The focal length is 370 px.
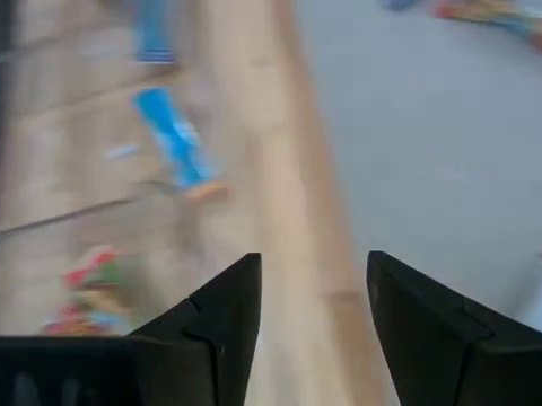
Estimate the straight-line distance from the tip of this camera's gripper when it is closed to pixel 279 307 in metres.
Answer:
0.191

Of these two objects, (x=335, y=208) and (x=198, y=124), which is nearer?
(x=335, y=208)

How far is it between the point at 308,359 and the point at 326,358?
1.4cm

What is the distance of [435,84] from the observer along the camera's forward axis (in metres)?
0.322

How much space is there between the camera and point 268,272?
0.987ft

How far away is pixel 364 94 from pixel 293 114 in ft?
0.223

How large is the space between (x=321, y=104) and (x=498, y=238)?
7.37 inches

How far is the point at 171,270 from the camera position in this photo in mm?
319

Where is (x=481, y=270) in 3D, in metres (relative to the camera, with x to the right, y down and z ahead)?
(0.157, 0.050, 0.265)

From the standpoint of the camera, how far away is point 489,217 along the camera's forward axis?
276mm

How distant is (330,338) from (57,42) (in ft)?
1.507

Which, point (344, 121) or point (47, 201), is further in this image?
point (47, 201)

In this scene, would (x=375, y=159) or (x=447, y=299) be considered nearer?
(x=447, y=299)

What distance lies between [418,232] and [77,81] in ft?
1.296

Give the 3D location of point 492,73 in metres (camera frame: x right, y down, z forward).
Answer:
(0.195, -0.113, 0.312)

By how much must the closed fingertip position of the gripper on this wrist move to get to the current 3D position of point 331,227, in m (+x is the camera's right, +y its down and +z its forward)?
(0.036, 0.000, 0.192)

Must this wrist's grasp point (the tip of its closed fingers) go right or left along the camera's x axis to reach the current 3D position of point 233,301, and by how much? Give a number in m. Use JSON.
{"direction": "left", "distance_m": 0.022}

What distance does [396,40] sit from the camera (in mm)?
345

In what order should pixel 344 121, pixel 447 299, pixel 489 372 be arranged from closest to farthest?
pixel 489 372, pixel 447 299, pixel 344 121

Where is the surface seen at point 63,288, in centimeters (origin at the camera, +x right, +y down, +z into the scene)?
(-18.8, 7.7, 33.5)

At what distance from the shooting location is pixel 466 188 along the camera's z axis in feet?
0.939

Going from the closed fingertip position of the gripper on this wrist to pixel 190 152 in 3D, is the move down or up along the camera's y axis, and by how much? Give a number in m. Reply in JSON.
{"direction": "up", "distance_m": 0.065}

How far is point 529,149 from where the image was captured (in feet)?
0.935

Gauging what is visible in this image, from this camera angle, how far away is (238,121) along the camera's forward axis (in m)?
0.355

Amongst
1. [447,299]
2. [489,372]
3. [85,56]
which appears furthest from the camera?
[85,56]

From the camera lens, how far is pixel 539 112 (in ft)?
0.961

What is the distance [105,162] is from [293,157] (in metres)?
0.191
